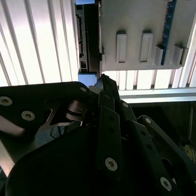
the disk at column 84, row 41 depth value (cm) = 16.0
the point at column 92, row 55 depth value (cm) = 16.8
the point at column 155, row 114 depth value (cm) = 132.2
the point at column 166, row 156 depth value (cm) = 9.6
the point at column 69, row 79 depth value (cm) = 35.1
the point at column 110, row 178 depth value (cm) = 6.1
